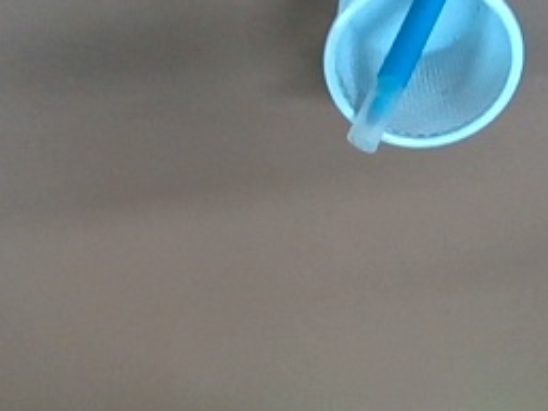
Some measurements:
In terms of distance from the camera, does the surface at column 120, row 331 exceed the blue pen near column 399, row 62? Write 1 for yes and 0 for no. 1
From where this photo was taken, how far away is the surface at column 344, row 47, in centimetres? 42.4 centimetres
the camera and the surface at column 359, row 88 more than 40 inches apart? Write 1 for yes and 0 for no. 0
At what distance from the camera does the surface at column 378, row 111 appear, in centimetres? 39.4 centimetres
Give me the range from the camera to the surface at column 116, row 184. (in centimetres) 55.2 centimetres
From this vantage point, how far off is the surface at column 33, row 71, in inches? 20.0 inches
